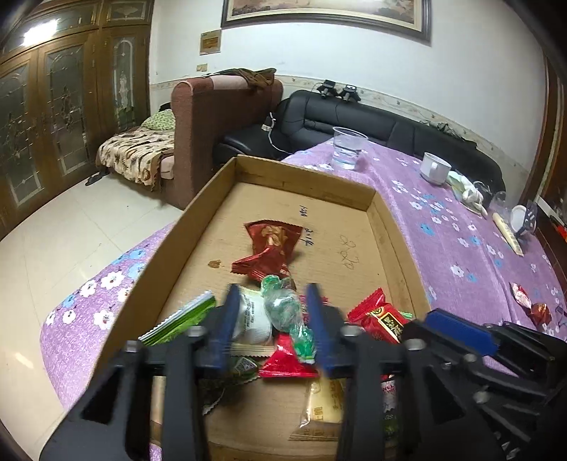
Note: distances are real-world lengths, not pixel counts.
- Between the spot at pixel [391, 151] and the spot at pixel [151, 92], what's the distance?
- ~3257 millimetres
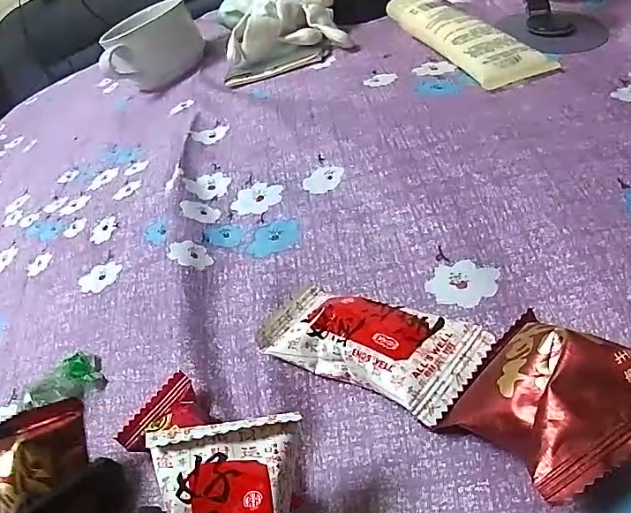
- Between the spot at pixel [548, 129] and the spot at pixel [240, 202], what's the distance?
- ~160 millimetres
